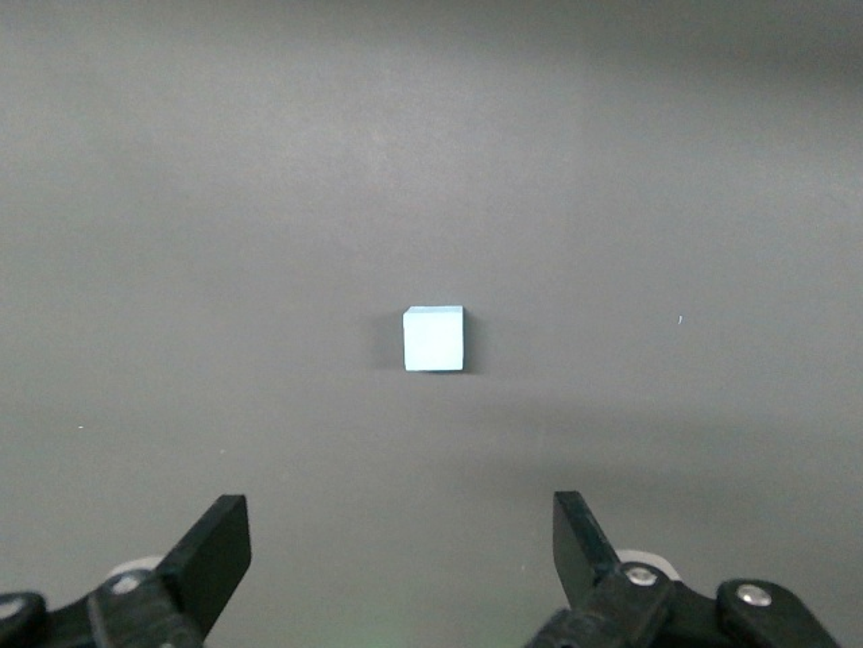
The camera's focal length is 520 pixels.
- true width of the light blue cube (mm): 61
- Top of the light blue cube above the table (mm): 57
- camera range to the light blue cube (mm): 536
